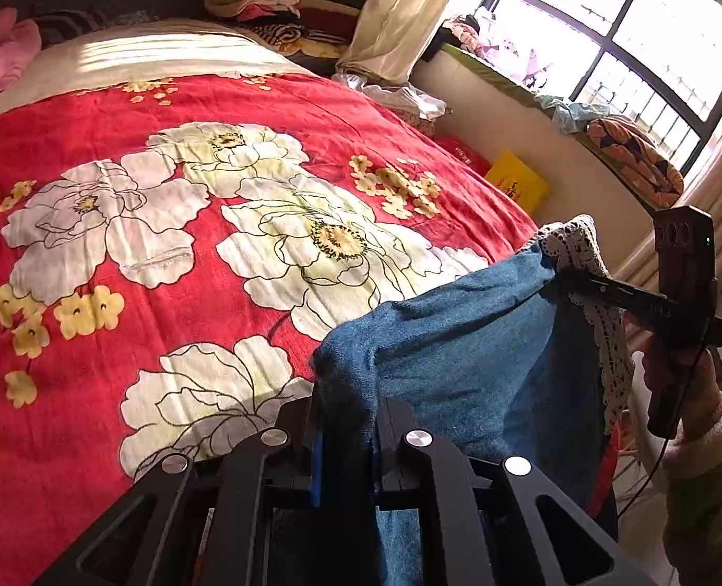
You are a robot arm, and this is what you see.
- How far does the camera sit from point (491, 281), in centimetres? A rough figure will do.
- 18 centimetres
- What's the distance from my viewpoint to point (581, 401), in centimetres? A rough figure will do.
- 19 centimetres
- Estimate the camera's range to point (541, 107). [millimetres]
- 1192 millimetres
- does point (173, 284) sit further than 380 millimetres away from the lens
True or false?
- false
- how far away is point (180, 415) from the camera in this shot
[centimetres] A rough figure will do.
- 12 centimetres
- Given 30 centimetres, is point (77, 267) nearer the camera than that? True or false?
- true
